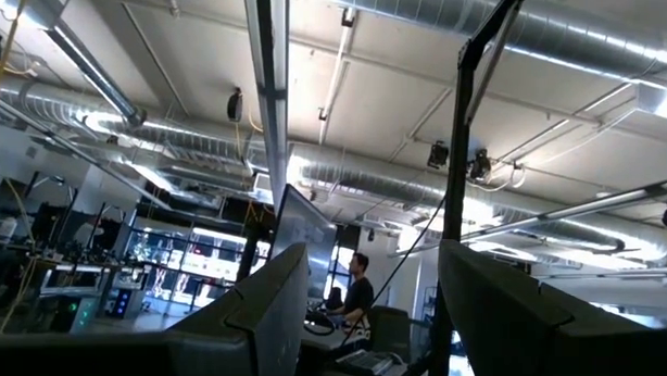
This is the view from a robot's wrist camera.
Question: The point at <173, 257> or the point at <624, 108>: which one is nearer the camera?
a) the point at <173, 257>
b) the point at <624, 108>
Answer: b

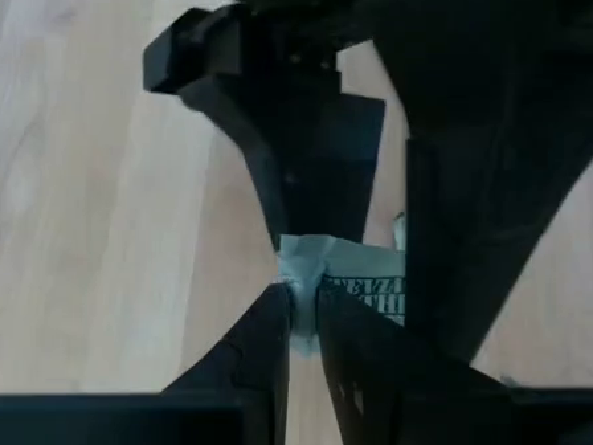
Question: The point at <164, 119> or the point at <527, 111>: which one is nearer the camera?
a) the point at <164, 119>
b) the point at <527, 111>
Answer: b

